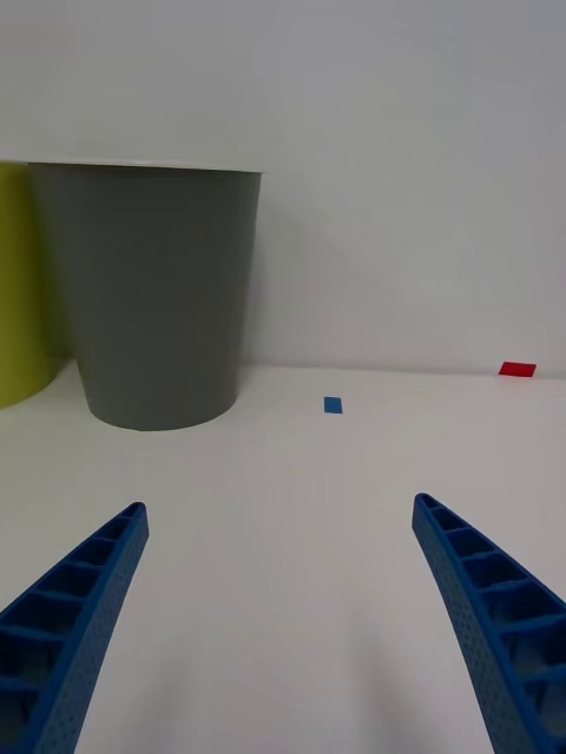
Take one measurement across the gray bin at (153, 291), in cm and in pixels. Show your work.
Actual size ≈ 15.9 cm
Opposite edges: (63, 295), (245, 302)
Size in the image = √((245 − 63)² + (302 − 295)²) = 182 px
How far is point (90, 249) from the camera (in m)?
0.355
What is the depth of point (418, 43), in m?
0.448
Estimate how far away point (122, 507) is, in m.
0.332
